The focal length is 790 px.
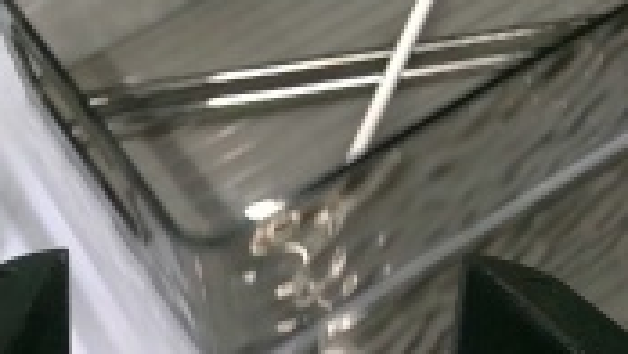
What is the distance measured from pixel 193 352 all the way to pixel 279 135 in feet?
0.294

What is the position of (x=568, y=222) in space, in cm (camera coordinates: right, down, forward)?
(6.1, 1.2, 20.5)

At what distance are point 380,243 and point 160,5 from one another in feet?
0.509

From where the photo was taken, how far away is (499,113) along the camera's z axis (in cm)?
21.6

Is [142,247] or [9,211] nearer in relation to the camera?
[142,247]

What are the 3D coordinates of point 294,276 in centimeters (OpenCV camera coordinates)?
(-0.6, 2.6, 20.9)

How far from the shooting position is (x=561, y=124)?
24.9 centimetres

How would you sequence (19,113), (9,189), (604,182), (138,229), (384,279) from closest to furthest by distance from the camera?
(604,182)
(138,229)
(384,279)
(9,189)
(19,113)

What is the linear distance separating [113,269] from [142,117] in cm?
6.5

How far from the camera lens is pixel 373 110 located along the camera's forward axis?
29.8 cm

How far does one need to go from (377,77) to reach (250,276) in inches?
5.29

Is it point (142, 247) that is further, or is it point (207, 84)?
point (207, 84)

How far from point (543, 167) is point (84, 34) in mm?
177

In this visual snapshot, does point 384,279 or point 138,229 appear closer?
point 138,229

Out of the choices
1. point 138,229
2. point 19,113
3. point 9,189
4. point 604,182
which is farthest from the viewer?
point 19,113

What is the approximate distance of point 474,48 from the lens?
1.035 feet

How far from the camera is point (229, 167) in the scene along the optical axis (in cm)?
28.2

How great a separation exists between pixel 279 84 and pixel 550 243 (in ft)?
0.428

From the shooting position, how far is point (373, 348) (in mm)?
180

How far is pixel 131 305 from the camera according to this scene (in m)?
0.250

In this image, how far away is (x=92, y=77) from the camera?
0.312 meters

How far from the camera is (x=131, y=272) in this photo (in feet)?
0.845

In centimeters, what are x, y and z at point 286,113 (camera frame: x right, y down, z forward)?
(-1.1, -2.3, 29.7)
